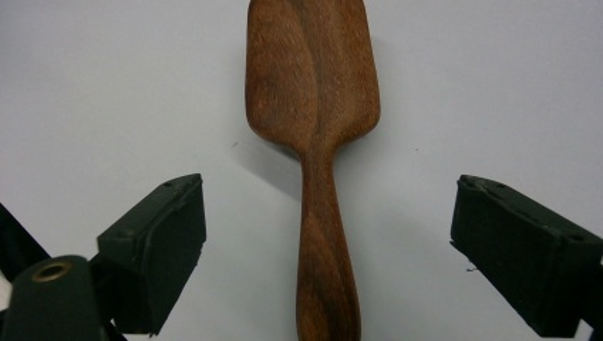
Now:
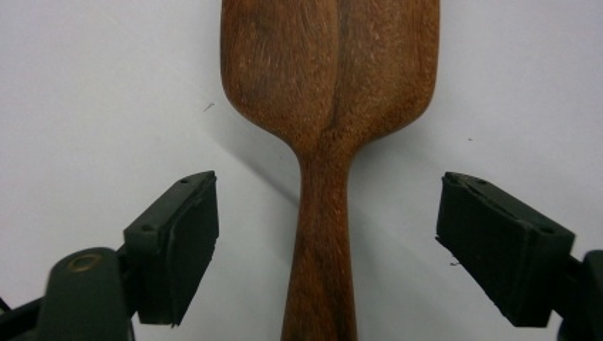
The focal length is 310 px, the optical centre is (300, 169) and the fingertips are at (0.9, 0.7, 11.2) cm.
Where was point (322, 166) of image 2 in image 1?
[314, 157]
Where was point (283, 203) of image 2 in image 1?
[290, 202]
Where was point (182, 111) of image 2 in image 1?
[216, 149]
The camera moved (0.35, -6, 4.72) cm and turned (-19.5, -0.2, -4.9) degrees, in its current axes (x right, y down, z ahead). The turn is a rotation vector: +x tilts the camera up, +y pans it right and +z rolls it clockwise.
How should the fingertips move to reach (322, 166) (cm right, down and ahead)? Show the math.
In image 1: (314, 157)
Lens distortion: small
Corrected for the turn = (314, 157) rotated by (19.5, 0.2, 4.9) degrees = (322, 47)
Disparity in y = 47 - 166 = -119 px
Pixels from centre = 47 - 169 = -122 px
Depth = (focal length * move down - pixels from centre * move ahead) / disparity = (310 * (-6) - (-122) * 4.72) / (-119) = (-1860 - (-575.84)) / (-119) = -1284.16 / (-119) = 10.8 cm
Right of the camera = (x - centre x) * depth / focal length = (322 - 300) * 10.8 / 310 = 0.8 cm
Down from the camera = (y - centre y) * depth / focal length = (166 - 169) * 10.8 / 310 = -0.1 cm
Offset = (right, down, depth) - fingertips = (0.8, -0.1, 10.8) - (0.9, 0.7, 11.2) = (-0.1, -0.8, -0.4) cm
Between the fingers? yes
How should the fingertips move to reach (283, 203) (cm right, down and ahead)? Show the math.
In image 1: (290, 202)
Lens distortion: small
Corrected for the turn = (290, 202) rotated by (19.5, 0.2, 4.9) degrees = (293, 94)
Disparity in y = 94 - 203 = -109 px
Pixels from centre = 94 - 169 = -75 px
Depth = (focal length * move down - pixels from centre * move ahead) / disparity = (310 * (-6) - (-75) * 4.72) / (-109) = (-1860 - (-354)) / (-109) = -1506 / (-109) = 13.8 cm
Right of the camera = (x - centre x) * depth / focal length = (283 - 300) * 13.8 / 310 = -0.8 cm
Down from the camera = (y - centre y) * depth / focal length = (203 - 169) * 13.8 / 310 = 1.5 cm
Offset = (right, down, depth) - fingertips = (-0.8, 1.5, 13.8) - (0.9, 0.7, 11.2) = (-1.7, 0.8, 2.6) cm
Between the fingers? no
